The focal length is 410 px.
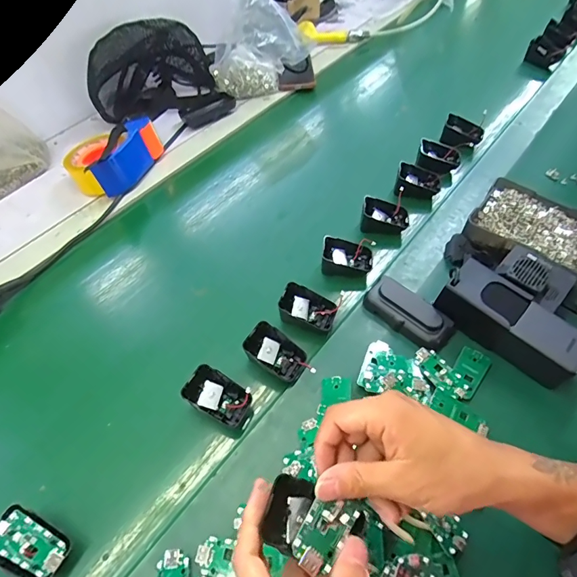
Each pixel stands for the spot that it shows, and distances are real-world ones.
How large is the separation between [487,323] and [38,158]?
0.764 metres

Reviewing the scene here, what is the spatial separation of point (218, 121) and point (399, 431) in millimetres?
711

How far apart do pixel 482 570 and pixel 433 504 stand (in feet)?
0.527

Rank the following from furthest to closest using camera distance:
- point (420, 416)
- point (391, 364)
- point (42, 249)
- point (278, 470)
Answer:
1. point (42, 249)
2. point (391, 364)
3. point (278, 470)
4. point (420, 416)

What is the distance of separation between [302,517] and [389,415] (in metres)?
0.094

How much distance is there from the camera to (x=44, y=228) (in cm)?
64.5

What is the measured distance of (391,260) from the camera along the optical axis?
22.13 inches

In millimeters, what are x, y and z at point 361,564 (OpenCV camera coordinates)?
(44, 166, 247)

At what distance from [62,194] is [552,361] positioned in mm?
739

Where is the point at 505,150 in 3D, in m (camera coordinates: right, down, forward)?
(0.400, -0.254, 0.755)

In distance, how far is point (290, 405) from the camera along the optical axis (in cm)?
44.7

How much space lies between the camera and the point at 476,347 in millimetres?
482

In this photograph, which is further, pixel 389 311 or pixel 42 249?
pixel 42 249

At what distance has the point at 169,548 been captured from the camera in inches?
14.59

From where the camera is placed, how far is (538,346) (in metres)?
0.430

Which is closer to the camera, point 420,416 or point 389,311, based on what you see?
point 420,416

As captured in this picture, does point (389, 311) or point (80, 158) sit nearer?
point (389, 311)

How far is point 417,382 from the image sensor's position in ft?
1.448

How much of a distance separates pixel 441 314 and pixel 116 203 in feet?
1.719

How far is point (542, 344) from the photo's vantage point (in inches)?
16.89

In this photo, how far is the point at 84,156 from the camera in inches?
26.83

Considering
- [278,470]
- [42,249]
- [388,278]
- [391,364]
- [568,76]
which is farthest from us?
[568,76]

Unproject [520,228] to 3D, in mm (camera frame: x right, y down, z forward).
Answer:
(318, -82, 561)
